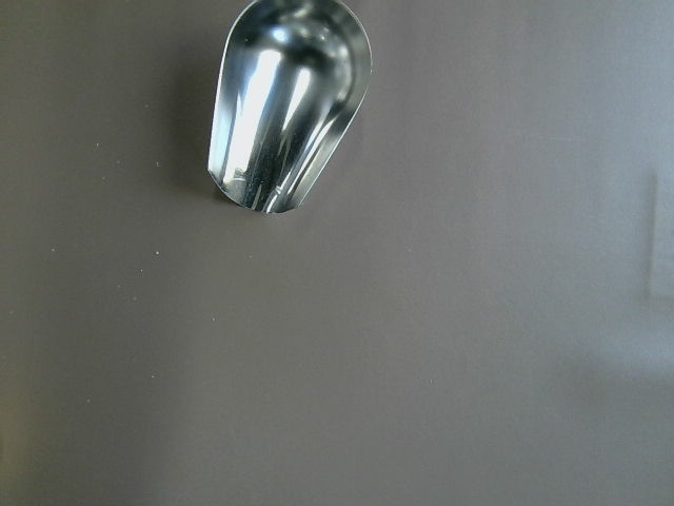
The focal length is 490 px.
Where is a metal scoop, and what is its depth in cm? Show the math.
Pixel: (296, 69)
Edges: (217, 92), (352, 115)
Size in the image = √((352 − 217)² + (115 − 92)²) = 137 px
Actual size ≈ 9.3 cm
Depth = focal length × actual size ÷ size in the image = 490 × 9.3 ÷ 137 = 33.3 cm
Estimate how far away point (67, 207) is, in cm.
34.0
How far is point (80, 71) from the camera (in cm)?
34.5
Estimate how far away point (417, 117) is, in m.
0.367
